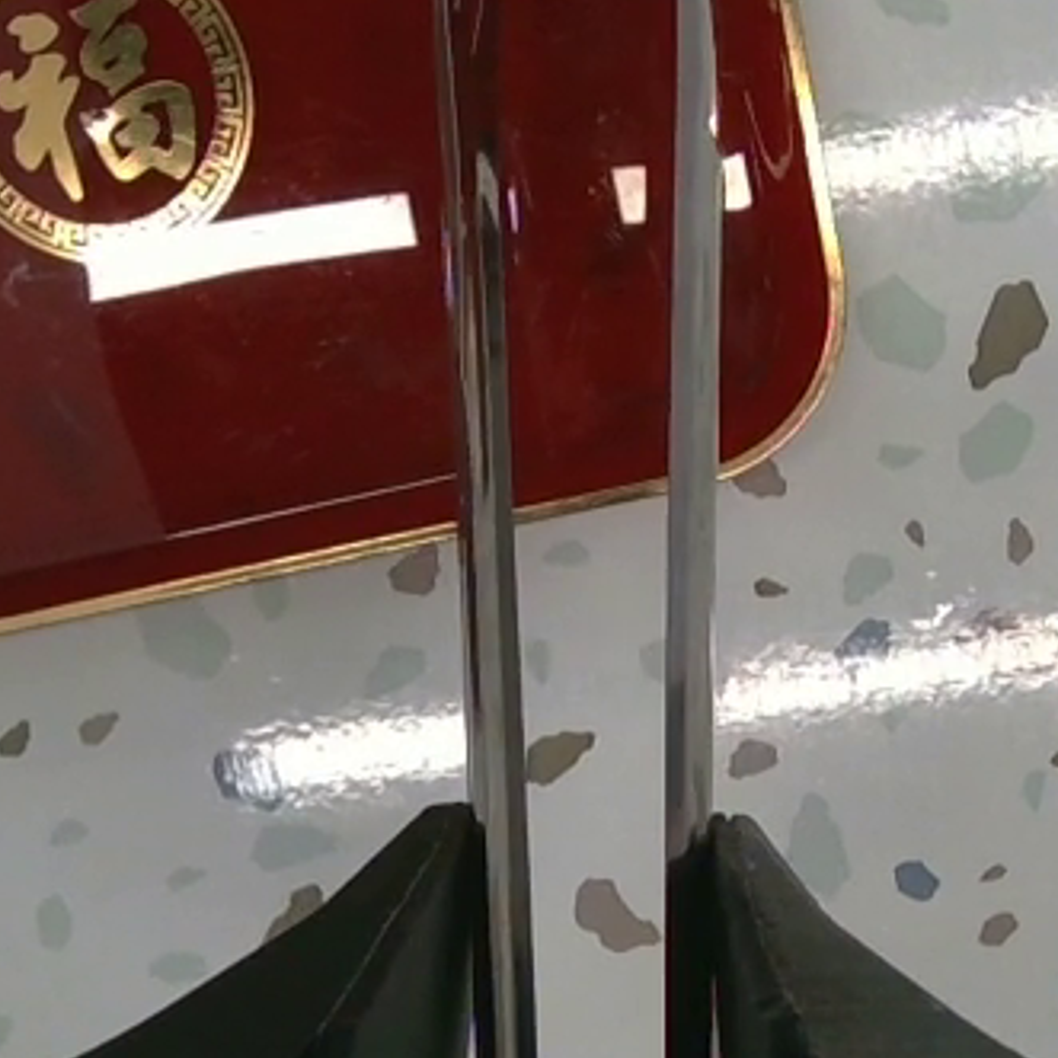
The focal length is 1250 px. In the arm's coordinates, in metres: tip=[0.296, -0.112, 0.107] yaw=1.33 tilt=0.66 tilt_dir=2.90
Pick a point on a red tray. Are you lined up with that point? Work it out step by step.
Red tray: at (81, 417)
Going straight down, the gripper lands at: (608, 664)
Gap right in the picture ≈ -0.096 m
Gap up in the picture ≈ 0.046 m
Picture right, in the arm's axes = (cos(yaw), sin(yaw)) = (cos(1.33), sin(1.33)) = (0.238, 0.971)
Picture up, in the arm's axes = (-sin(yaw), cos(yaw)) = (-0.971, 0.238)
Move = gap right × picture right + gap up × picture up = -0.096 × (0.238, 0.971) + 0.046 × (-0.971, 0.238) = (-0.068, -0.082) m
Target = tip + move = (0.296, -0.112) + (-0.068, -0.082) = (0.228, -0.194) m
Distance to move = √((-0.068)² + (-0.082)²) = 0.107 m
Lined up (within 0.02 m)? 0.107 ≥ 0.02, so no
